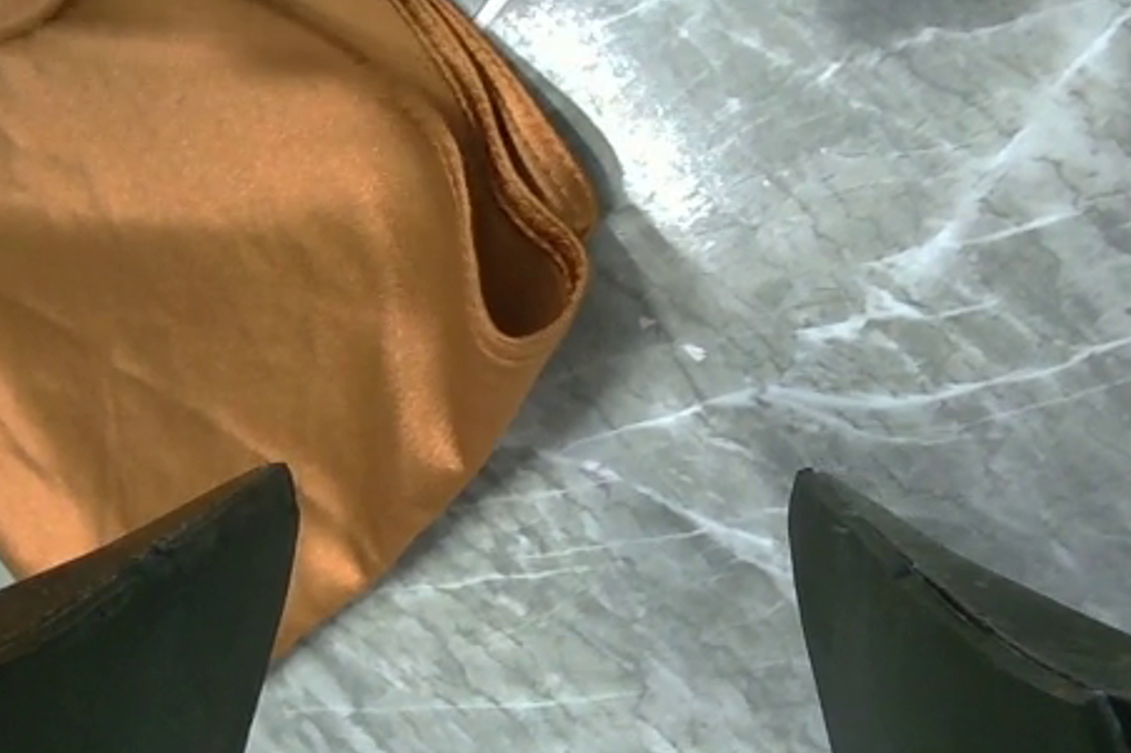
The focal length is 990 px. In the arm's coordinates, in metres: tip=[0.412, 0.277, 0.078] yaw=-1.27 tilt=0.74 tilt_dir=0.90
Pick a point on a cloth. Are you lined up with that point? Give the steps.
Cloth: at (156, 196)
Where the gripper would land, going straight down: (686, 388)
Gap right in the image: about -0.144 m
Gap up in the image: about 0.033 m
Image right, in the arm's axes = (cos(yaw), sin(yaw)) = (cos(-1.27), sin(-1.27)) = (0.296, -0.955)
Image up, in the arm's axes = (-sin(yaw), cos(yaw)) = (0.955, 0.296)
Move = gap right * image right + gap up * image up = -0.144 * (0.296, -0.955) + 0.033 * (0.955, 0.296) = (-0.011, 0.147) m
Target = tip + move = (0.412, 0.277) + (-0.011, 0.147) = (0.401, 0.424) m
Length of the move = sqrt((-0.011)^2 + 0.147^2) = 0.147 m
Lined up (within 0.02 m)? 0.147 >= 0.02, so no
